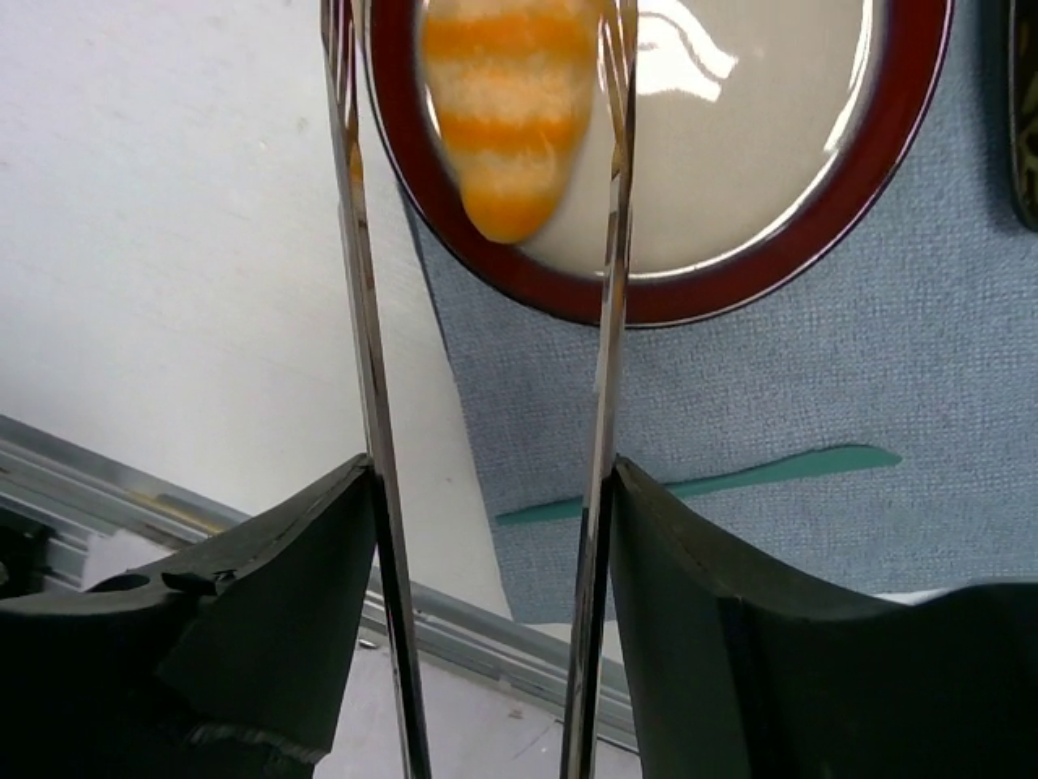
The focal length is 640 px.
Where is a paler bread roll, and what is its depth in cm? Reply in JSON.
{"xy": [510, 64], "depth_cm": 20.8}
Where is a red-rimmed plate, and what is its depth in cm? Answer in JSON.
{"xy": [780, 109], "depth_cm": 23.8}
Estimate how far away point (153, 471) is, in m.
0.34
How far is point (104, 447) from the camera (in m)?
0.34
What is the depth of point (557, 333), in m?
0.28
